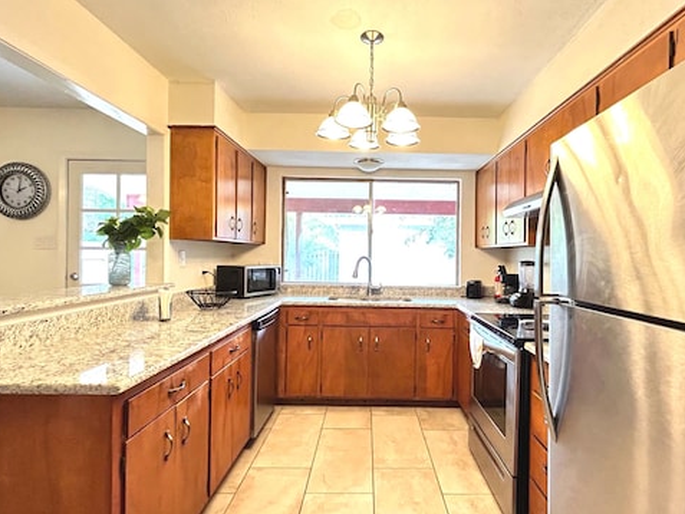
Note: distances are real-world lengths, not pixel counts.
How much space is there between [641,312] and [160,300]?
239 cm

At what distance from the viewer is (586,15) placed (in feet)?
6.47

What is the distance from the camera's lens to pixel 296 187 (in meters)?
4.45

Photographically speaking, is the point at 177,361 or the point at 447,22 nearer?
the point at 177,361

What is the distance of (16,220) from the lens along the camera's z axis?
12.6 ft

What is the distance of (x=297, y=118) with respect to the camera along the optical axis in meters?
3.63

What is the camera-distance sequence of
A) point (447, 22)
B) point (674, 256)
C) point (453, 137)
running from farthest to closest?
point (453, 137) > point (447, 22) > point (674, 256)

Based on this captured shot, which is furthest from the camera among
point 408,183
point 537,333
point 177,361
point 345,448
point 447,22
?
point 408,183

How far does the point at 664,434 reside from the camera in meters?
0.78

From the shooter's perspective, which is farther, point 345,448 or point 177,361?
point 345,448

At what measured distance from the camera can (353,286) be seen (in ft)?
14.2

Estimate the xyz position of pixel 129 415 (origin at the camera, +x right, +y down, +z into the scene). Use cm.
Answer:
(-68, 51, 143)

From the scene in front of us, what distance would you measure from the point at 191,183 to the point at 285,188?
1.41 meters

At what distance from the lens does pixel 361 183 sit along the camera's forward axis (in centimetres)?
439

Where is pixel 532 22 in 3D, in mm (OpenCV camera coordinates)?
(957, -1182, 2086)

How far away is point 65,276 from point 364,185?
9.17ft

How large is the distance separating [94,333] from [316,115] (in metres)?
2.34

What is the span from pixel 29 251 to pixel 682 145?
4526mm

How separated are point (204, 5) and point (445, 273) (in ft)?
10.3

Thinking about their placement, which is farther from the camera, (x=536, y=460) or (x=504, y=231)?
(x=504, y=231)

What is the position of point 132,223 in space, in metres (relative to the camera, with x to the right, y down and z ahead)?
(-1.18, -0.19, 2.53)

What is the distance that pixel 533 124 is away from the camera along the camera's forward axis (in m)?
2.70

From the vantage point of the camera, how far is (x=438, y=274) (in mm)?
4338
